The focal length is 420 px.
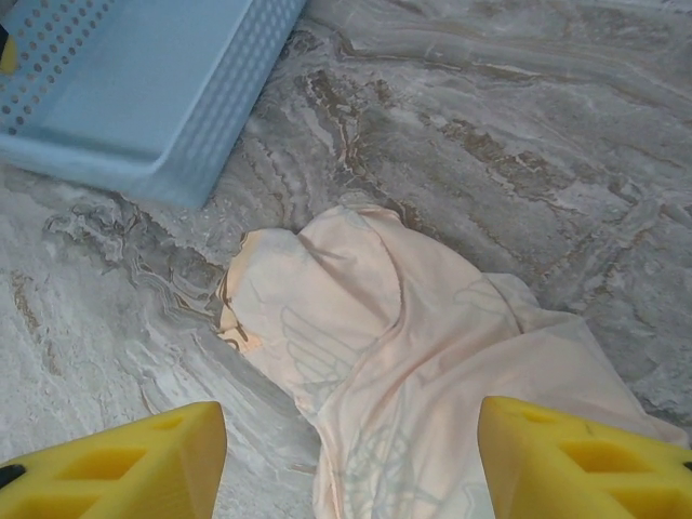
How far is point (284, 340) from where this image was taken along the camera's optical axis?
30.8cm

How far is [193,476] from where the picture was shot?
7.7cm

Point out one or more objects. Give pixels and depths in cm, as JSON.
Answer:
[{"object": "blue basket", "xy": [142, 88], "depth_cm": 46.1}]

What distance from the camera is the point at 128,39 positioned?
499 mm

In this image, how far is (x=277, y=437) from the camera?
0.29 metres

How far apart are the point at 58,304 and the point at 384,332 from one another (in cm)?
29.0

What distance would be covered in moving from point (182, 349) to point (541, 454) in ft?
1.03

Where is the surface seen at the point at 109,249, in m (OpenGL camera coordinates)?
(-0.218, 0.010, -0.385)

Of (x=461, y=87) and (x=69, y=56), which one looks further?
(x=69, y=56)

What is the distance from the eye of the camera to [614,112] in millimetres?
368

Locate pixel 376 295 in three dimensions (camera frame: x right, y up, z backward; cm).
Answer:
(2.1, -2.5, -30.0)

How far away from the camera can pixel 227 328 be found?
0.33 metres

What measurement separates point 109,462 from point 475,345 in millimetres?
244

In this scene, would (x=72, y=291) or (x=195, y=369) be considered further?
(x=72, y=291)

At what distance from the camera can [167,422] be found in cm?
8.1

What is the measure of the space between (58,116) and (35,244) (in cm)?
16.5

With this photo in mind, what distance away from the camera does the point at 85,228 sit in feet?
1.31

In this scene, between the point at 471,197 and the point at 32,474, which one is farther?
the point at 471,197
